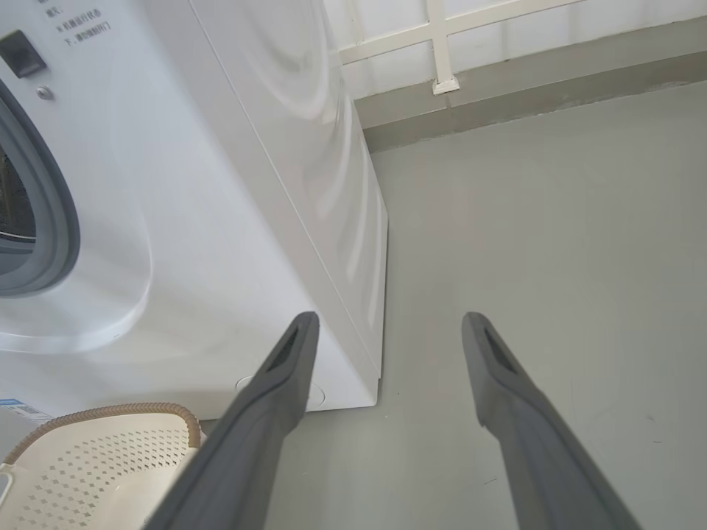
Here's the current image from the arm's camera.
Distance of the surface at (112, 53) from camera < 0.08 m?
No.
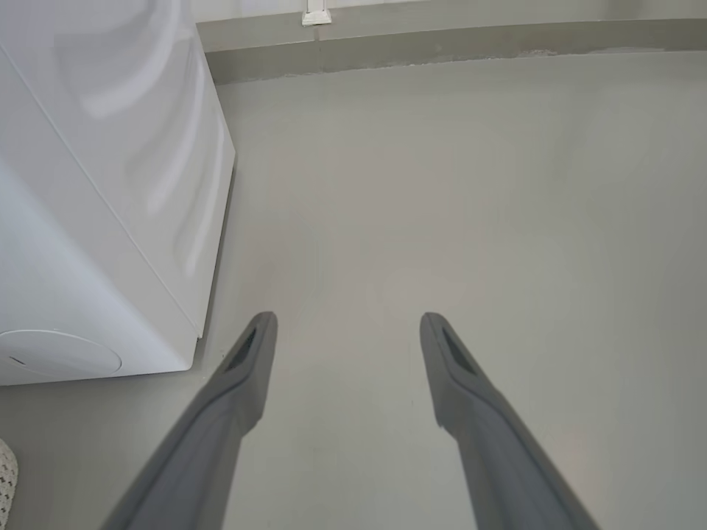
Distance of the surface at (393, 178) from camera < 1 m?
Yes.
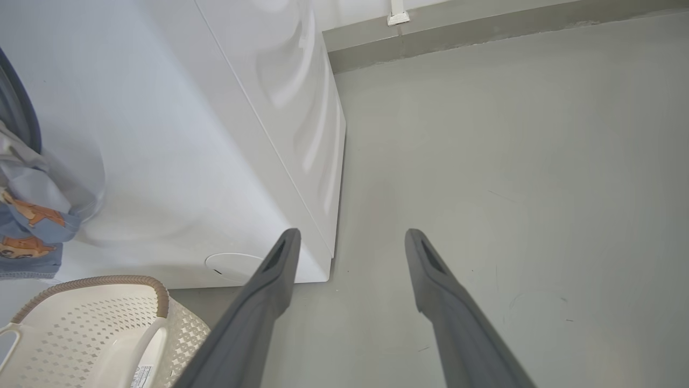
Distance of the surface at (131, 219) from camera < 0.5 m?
Yes.
